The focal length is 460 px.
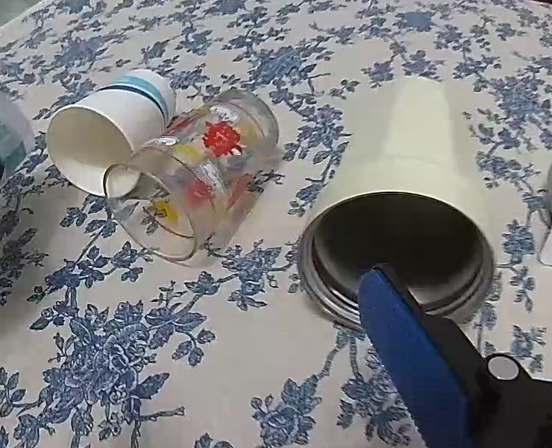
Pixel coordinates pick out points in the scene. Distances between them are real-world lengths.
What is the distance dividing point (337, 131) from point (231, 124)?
109mm

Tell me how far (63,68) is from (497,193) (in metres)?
0.434

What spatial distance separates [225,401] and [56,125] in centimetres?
20.0

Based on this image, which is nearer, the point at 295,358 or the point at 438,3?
the point at 295,358

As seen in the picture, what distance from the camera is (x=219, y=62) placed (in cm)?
42.5

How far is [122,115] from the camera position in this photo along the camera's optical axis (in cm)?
26.8

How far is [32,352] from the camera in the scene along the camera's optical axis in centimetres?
21.6

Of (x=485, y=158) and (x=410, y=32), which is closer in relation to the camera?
(x=485, y=158)

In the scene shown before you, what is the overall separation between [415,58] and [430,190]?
0.299 metres

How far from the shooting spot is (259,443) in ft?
0.633

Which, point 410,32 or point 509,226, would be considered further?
point 410,32

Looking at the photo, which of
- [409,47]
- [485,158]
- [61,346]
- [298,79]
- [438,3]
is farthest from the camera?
[438,3]

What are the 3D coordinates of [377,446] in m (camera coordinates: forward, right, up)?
(0.190, 0.051, -0.102)

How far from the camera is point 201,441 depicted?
19.3 cm

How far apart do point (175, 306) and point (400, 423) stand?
132 mm

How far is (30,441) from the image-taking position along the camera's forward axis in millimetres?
183

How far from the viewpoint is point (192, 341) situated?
22.8 cm

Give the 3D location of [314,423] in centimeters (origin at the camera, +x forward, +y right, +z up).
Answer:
(20.0, 2.2, -9.3)

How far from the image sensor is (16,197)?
29.8 cm

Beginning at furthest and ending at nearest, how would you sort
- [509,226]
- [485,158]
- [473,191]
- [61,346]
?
1. [485,158]
2. [509,226]
3. [61,346]
4. [473,191]

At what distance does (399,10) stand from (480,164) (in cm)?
27.9

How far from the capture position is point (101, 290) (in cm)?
24.7

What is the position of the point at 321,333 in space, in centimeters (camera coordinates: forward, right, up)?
(23.2, 2.5, -5.6)
